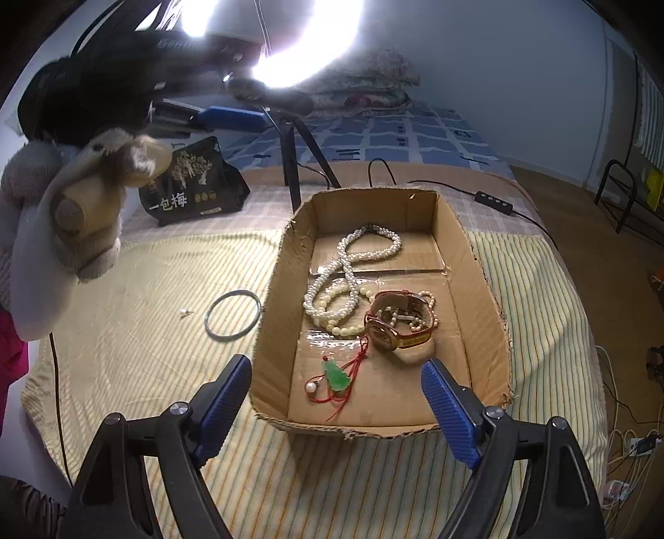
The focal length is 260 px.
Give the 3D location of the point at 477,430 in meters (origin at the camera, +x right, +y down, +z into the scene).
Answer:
(0.046, 0.045, 0.063)

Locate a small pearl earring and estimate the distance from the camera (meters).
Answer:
(184, 312), 0.279 meters

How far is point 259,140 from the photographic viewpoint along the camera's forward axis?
2.764 feet

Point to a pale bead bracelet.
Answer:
(340,324)

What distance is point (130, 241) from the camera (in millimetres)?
441

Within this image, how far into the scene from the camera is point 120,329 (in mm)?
277

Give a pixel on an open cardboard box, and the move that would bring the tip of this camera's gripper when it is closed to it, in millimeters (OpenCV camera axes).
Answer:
[477, 265], offset (123, -57, 67)

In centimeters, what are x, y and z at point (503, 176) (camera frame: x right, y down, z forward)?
(39.9, -26.6, 46.1)

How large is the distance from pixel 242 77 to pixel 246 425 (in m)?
0.253

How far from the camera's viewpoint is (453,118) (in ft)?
2.947

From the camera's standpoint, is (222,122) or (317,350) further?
(317,350)

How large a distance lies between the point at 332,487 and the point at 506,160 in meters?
1.860

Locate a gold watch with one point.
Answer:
(398, 324)

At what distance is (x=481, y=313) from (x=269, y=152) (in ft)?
2.377

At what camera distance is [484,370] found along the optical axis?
0.167 meters

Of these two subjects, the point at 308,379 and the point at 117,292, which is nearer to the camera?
the point at 308,379

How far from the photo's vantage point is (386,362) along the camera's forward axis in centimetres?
20.8

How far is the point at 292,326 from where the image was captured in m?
0.229

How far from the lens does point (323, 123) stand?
880 mm

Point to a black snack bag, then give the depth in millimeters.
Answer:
[194,186], 397 millimeters

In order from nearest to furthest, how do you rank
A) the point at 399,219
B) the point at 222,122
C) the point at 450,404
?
the point at 450,404
the point at 222,122
the point at 399,219

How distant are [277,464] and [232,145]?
1102 millimetres

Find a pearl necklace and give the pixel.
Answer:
(352, 257)
